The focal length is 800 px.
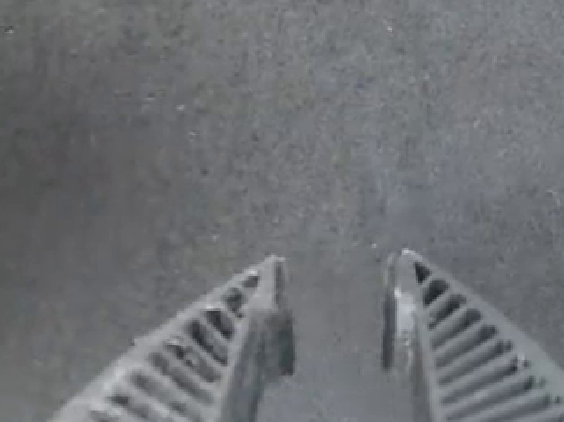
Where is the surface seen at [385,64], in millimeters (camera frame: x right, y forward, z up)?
(24, 181, 34)

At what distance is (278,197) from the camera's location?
175 millimetres

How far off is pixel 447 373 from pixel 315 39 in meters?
0.100

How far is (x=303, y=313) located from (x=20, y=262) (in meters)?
0.061

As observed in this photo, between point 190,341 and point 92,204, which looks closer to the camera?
point 190,341

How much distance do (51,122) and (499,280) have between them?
0.105 metres

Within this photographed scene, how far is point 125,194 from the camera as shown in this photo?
0.178 meters

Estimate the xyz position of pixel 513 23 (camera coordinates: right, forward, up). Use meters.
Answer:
(0.054, 0.180, 0.043)

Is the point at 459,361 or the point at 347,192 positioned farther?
the point at 347,192

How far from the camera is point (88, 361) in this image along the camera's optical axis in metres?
0.169

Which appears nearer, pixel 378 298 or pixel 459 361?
pixel 459 361

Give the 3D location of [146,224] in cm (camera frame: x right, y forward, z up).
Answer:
(-2.9, 17.6, -0.3)

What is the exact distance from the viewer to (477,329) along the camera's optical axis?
111mm

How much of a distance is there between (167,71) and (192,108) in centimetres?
1.1

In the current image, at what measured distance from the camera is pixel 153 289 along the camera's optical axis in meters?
0.172

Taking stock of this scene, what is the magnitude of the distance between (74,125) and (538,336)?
0.365ft

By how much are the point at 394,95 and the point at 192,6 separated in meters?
0.053

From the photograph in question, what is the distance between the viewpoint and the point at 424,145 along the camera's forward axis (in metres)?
0.175

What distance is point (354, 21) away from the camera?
0.184m

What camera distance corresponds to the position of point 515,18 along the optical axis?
18.1 cm

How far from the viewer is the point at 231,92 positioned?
0.182 metres
